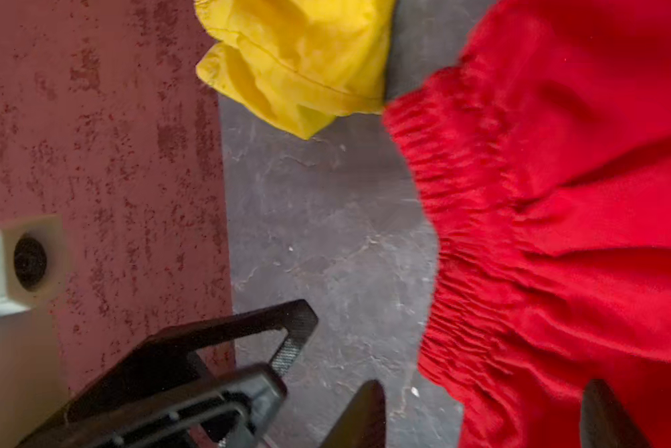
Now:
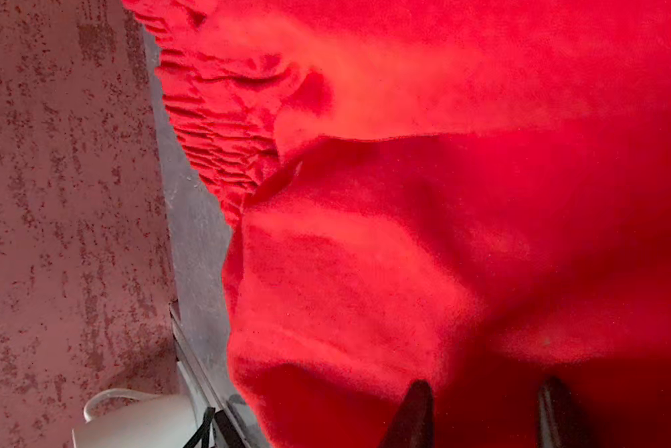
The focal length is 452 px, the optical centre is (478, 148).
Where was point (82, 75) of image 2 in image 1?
[158, 171]
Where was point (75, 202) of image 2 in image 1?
[144, 290]
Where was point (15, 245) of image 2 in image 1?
[91, 335]
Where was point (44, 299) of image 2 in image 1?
hidden
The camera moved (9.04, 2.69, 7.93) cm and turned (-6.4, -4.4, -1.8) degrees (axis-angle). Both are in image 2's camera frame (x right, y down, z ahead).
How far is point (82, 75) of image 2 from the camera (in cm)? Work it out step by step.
In image 1: (158, 171)
Lens distortion: small
Corrected for the turn = (158, 171) rotated by (6.4, 4.4, 1.8) degrees = (207, 111)
Shift in x = 207 - 82 = 125 px
Pixels from centre = 207 - 478 = -271 px
Depth = (focal length × move right - pixels from centre × move ahead) / shift = (452 × 9.04 - (-271) × 7.93) / 125 = (4086.08 - (-2149.03)) / 125 = 6235.11 / 125 = 49.9 cm
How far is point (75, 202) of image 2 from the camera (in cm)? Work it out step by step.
In image 1: (144, 290)
Lens distortion: small, but non-square pixels can throw off triangulation
Depth by eye ≈ 50.3 cm
